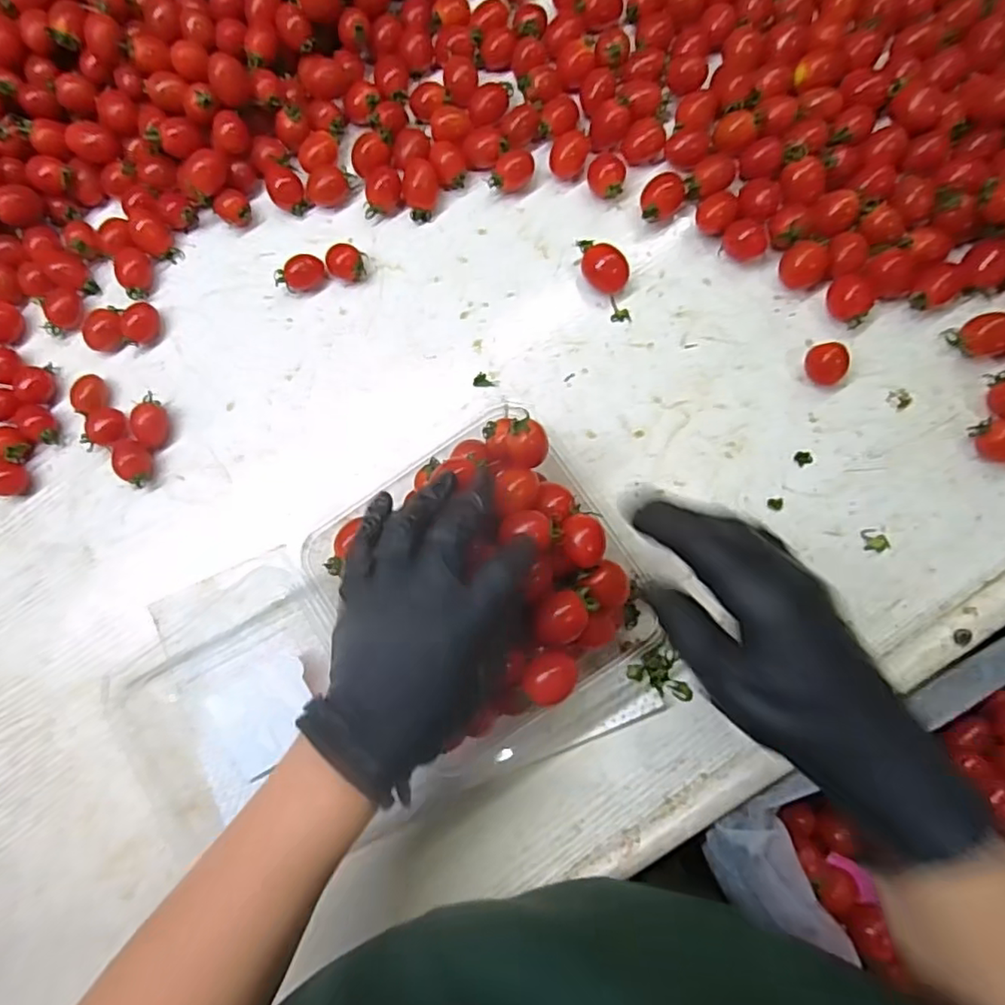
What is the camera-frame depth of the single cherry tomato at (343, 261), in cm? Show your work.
Edges: (324, 264), (366, 264)
Physical size across the view: about 3.0 cm
Apparent size = 366 - 324 = 42 px
Focal length: about 600 px
Distance = focal length * physical size / apparent size = 600 * 3.0 / 42 = 42.9 cm
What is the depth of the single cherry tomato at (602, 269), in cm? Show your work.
Edges: (605, 242), (605, 296)
Physical size across the view: about 3.8 cm
Apparent size = 296 - 242 = 54 px
Distance = focal length * physical size / apparent size = 600 * 3.8 / 54 = 42.2 cm
